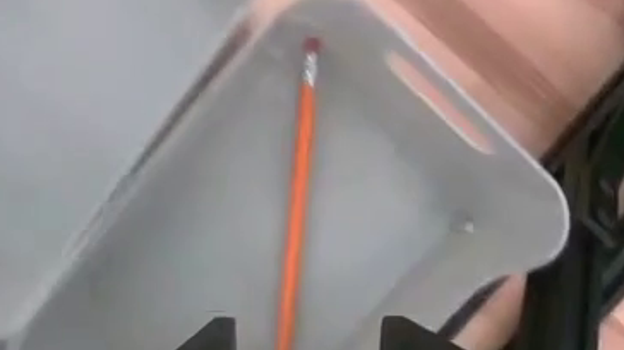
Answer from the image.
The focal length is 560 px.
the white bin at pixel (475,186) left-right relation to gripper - Right
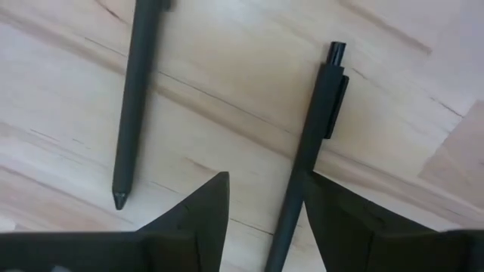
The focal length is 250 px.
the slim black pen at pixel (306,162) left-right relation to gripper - Right
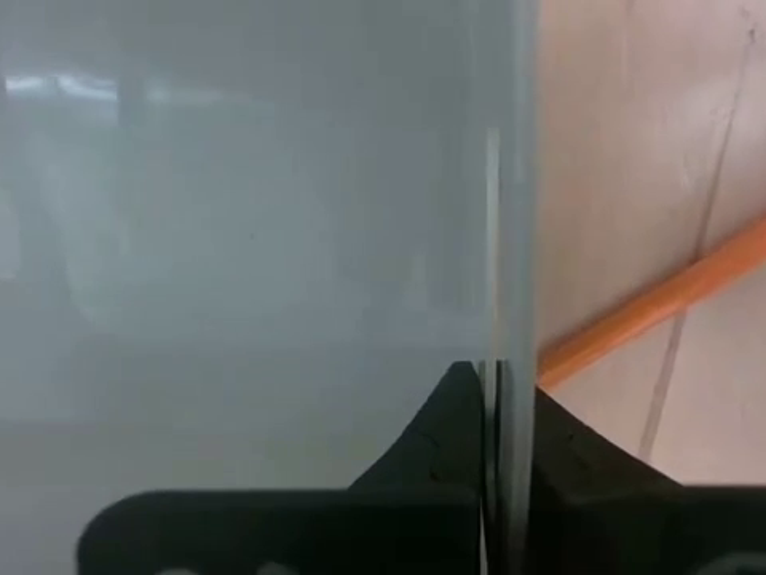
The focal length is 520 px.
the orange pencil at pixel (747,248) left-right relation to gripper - Right
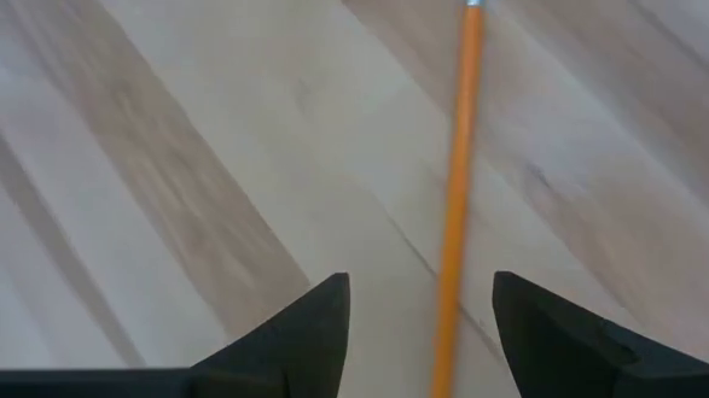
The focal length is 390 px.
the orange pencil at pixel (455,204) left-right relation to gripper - Right
